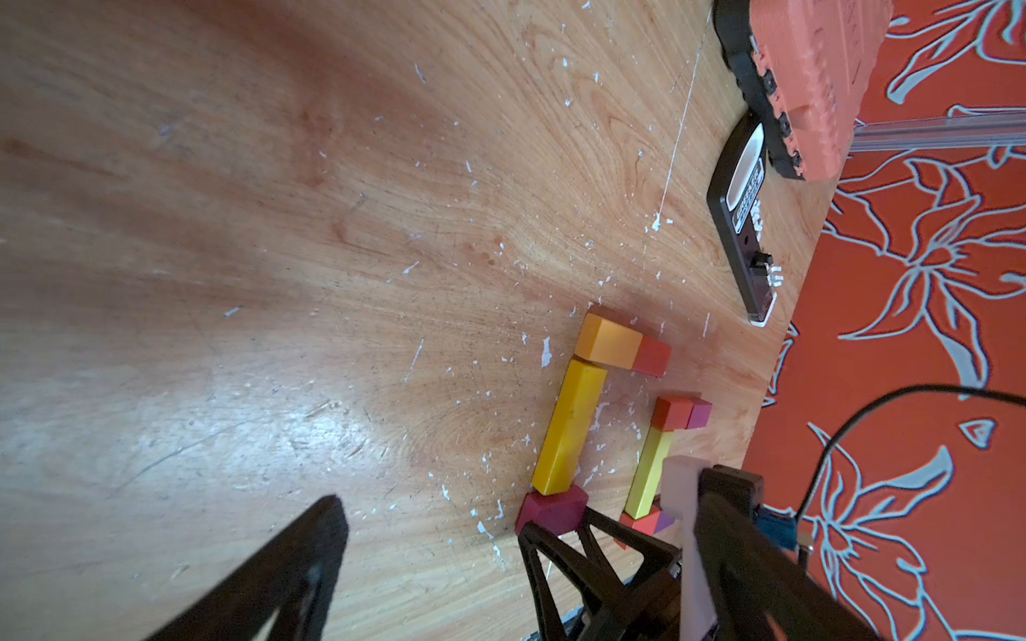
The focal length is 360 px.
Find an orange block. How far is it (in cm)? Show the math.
Pixel: (607, 343)
Edges: (601, 363), (615, 323)
Span in the image = √((615 − 601)² + (363 − 323)²) = 42 px
True span ≈ 2.9 cm
Distance = focal length × true span / span in the image = 360 × 2.9 / 42 = 24.9 cm
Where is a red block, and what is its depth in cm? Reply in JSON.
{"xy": [653, 359], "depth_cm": 30.7}
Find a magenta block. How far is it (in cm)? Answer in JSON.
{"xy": [551, 511], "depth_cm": 26.1}
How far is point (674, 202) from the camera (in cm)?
29.9
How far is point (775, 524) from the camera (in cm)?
19.6
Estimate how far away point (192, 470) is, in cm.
12.7
